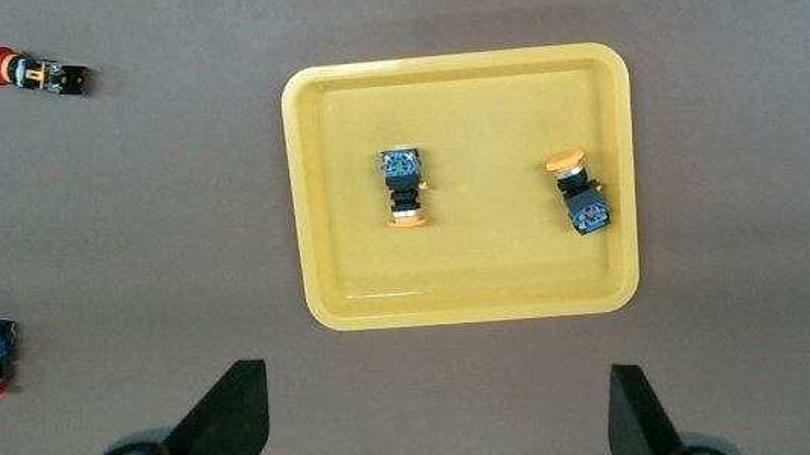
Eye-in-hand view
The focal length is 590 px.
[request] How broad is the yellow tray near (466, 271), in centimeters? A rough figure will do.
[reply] 33 centimeters
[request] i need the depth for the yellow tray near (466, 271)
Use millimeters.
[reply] 611 millimeters
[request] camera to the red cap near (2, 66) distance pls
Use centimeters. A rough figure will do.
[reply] 57 centimeters
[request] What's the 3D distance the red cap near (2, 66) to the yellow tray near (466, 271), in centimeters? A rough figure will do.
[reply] 50 centimeters
